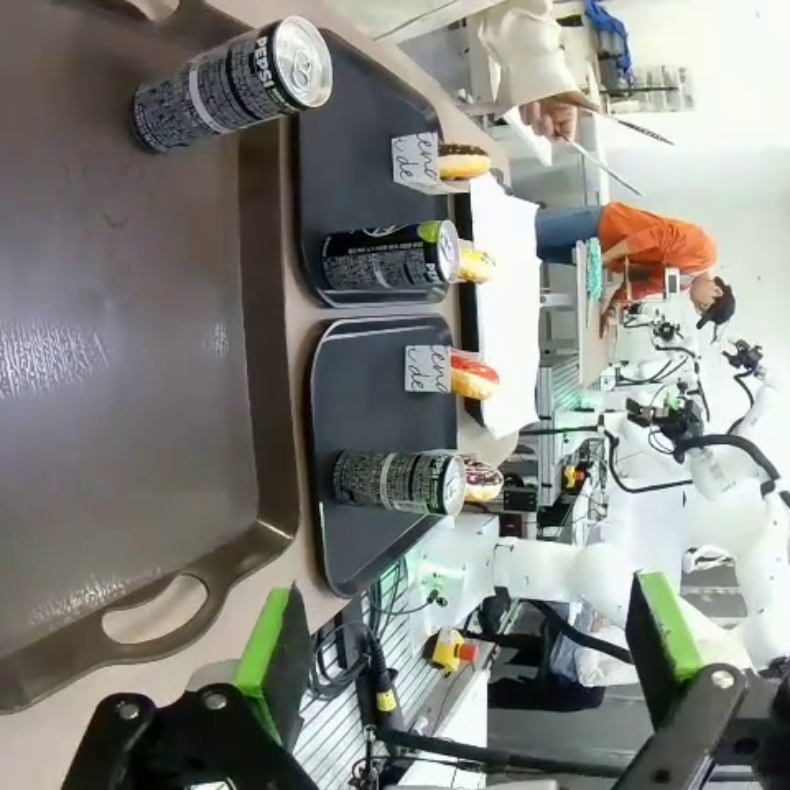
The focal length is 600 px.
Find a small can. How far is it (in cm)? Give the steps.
Position in the image: (394, 481)
Edge pixels: (332, 481), (466, 484)
Size in the image = √((466 - 332)² + (484 - 481)²) = 134 px
Real size ≈ 11.8 cm
Depth = focal length × real size / size in the image = 600 × 11.8 / 134 = 52.8 cm
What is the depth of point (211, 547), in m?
0.383
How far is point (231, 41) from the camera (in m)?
0.254
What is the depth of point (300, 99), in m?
0.266
